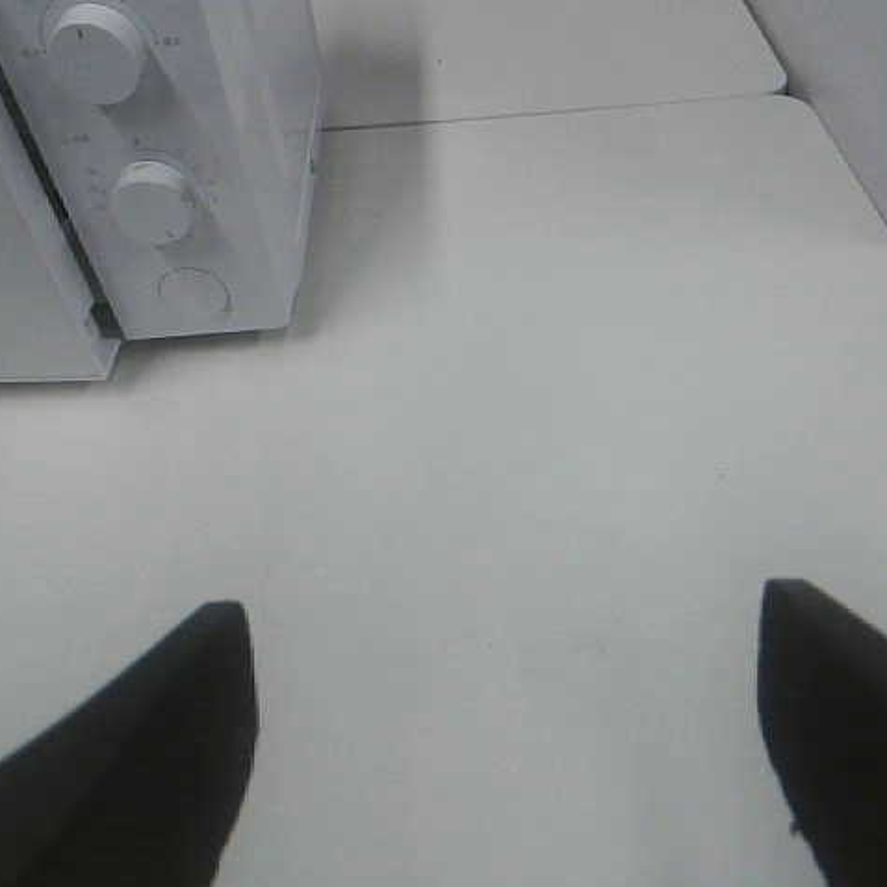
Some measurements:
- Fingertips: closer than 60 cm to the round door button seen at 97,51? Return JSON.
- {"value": true}
